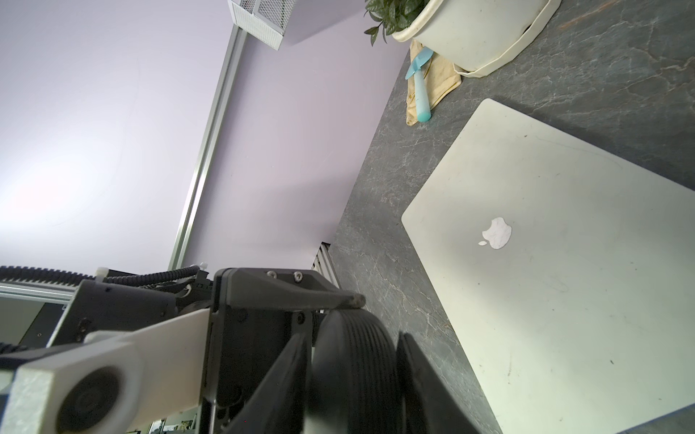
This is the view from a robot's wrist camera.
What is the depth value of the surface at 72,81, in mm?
About 520 mm
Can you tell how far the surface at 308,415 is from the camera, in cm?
About 8.6 cm
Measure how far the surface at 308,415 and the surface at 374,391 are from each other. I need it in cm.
About 2.9 cm
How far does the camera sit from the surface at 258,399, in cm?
About 6.6 cm
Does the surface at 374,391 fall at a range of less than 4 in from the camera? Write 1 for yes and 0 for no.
1
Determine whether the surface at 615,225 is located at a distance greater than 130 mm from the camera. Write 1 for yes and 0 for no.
1
